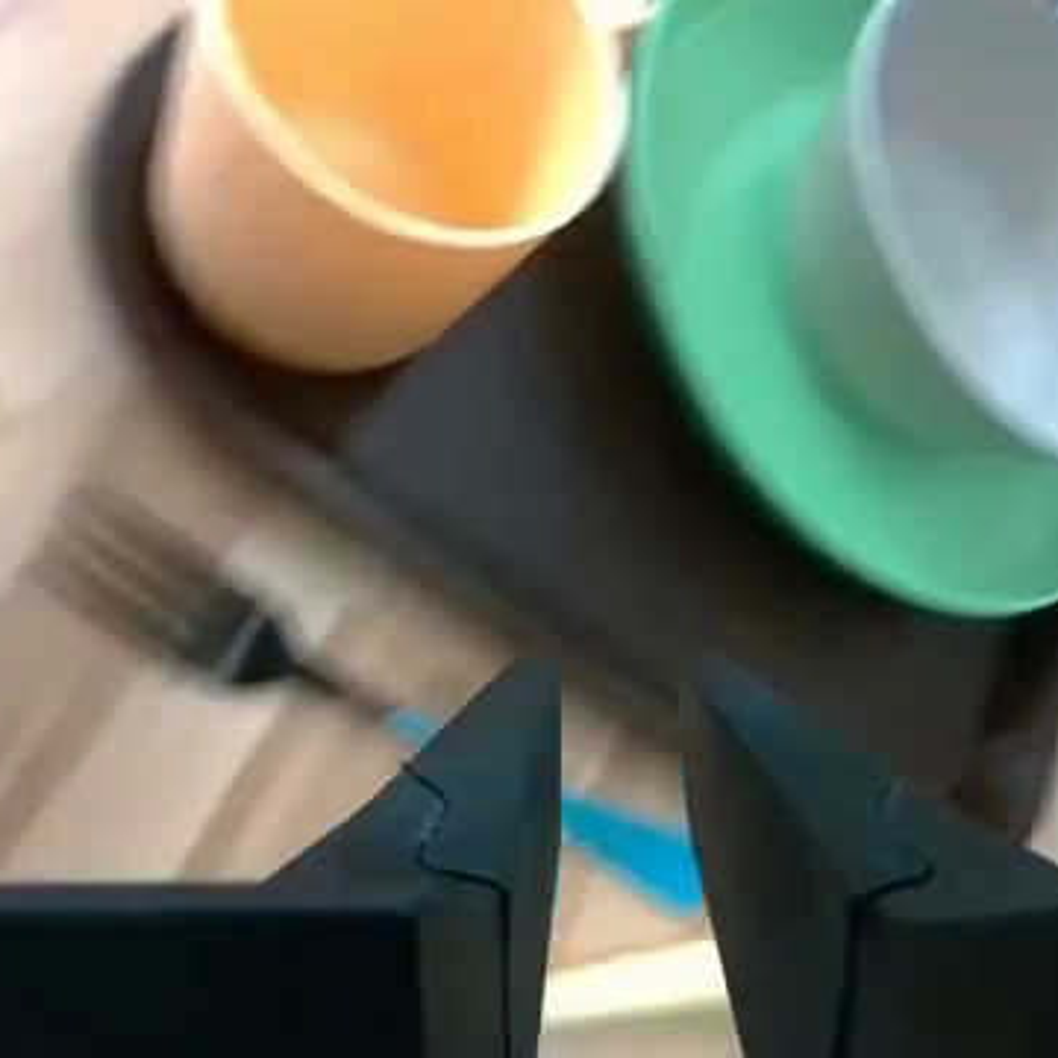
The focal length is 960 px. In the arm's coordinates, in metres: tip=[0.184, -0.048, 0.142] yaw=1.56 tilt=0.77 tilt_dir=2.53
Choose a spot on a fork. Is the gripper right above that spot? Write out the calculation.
Fork: at (186, 601)
Spot straight below the gripper: (301, 753)
Error right in the picture ≈ -0.030 m
Error up in the picture ≈ 0.036 m
Picture right, in the arm's axes = (cos(yaw), sin(yaw)) = (cos(1.56), sin(1.56)) = (0.011, 1.000)
Picture up, in the arm's axes = (-sin(yaw), cos(yaw)) = (-1.000, 0.011)
Move = error right × picture right + error up × picture up = -0.030 × (0.011, 1.000) + 0.036 × (-1.000, 0.011) = (-0.036, -0.030) m
Target = tip + move = (0.184, -0.048) + (-0.036, -0.030) = (0.148, -0.078) m
Distance to move = √((-0.036)² + (-0.030)²) = 0.047 m
Lined up (within 0.02 m)? 0.047 ≥ 0.02, so no
